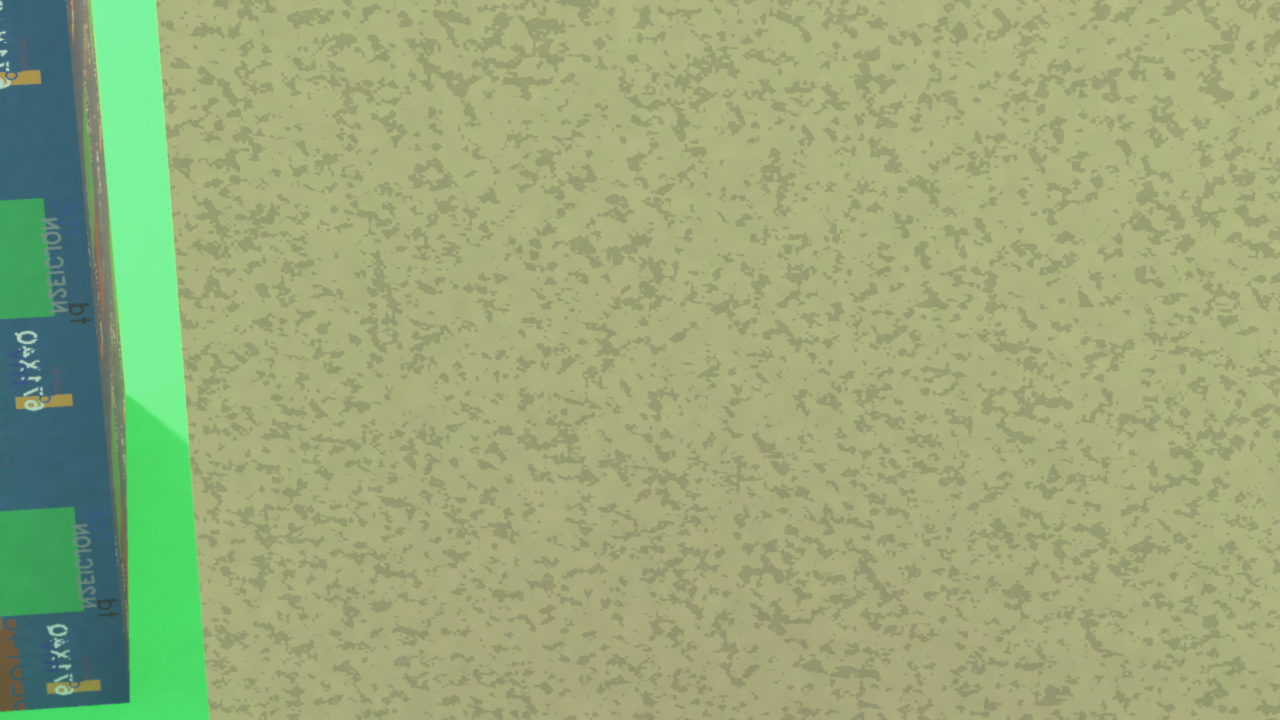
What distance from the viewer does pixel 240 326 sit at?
1.384ft

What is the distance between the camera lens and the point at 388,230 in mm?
411

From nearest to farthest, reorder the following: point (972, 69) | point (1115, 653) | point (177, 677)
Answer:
point (972, 69), point (1115, 653), point (177, 677)

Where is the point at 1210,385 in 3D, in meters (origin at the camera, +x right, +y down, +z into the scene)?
(0.063, 0.003, 0.410)

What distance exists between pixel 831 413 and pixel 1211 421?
0.042 meters

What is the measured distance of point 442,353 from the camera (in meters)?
0.421

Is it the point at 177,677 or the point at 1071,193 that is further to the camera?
the point at 177,677

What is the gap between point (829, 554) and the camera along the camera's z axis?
0.431m

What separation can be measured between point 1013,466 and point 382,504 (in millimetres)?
74

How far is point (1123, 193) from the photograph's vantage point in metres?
0.396

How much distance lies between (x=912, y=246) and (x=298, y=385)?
0.243 feet

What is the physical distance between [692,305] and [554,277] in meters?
0.016

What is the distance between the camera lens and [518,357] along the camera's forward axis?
1.377ft

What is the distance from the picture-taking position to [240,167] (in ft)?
1.340

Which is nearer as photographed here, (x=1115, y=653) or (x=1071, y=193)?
(x=1071, y=193)

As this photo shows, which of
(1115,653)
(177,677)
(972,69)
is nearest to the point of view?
(972,69)

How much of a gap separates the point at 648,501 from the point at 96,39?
0.271 m

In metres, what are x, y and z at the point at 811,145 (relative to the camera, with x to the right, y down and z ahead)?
(0.018, -0.023, 0.398)

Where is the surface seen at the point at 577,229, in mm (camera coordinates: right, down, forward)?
(-7, -14, 408)

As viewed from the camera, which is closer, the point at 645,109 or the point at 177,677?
the point at 645,109

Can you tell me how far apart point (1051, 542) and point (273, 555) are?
9.2 centimetres

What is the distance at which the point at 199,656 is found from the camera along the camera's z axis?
1.764 feet

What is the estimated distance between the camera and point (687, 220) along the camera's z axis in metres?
0.405
